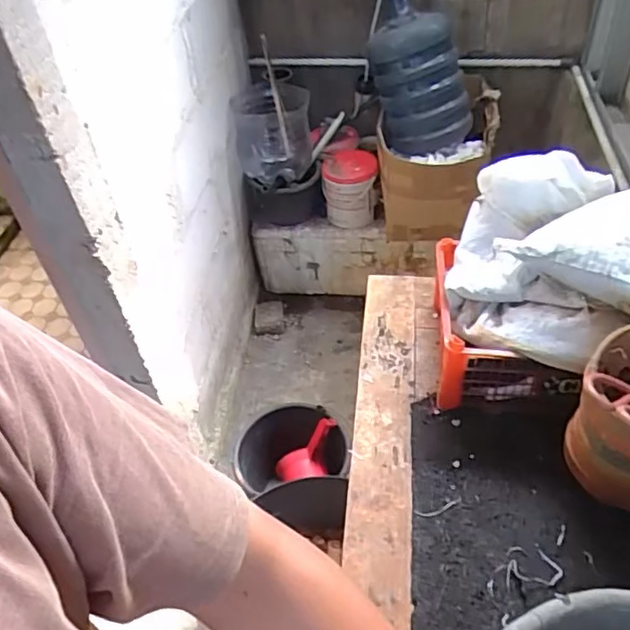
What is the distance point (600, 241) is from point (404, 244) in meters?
1.04

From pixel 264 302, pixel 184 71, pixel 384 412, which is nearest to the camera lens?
pixel 384 412

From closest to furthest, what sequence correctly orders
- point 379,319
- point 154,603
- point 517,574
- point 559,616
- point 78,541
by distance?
1. point 78,541
2. point 154,603
3. point 559,616
4. point 517,574
5. point 379,319

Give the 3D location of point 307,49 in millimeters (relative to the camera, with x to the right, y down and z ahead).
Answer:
(-22, -758, 1638)

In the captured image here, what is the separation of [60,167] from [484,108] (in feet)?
3.84

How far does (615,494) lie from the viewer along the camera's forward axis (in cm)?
71.5

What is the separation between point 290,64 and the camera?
166.6 centimetres

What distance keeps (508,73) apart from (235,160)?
83.6 cm

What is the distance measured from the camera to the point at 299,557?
382 mm

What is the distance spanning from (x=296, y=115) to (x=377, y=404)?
1091 mm

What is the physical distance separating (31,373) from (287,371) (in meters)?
1.57

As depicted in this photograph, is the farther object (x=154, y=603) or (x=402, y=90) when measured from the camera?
(x=402, y=90)

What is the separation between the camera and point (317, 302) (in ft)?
6.65

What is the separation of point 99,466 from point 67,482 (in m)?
0.02

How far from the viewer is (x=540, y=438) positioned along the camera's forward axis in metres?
0.84

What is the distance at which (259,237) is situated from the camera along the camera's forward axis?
6.170 feet

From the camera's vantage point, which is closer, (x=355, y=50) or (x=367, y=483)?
(x=367, y=483)

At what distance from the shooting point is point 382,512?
0.80 meters

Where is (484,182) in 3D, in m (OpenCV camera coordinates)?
(0.257, -0.200, 0.867)

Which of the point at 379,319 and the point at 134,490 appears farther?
the point at 379,319

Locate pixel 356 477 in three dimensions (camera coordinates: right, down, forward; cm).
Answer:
(6.1, 23.9, 84.0)

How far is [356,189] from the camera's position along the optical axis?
66.57 inches

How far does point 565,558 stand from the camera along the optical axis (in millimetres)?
751
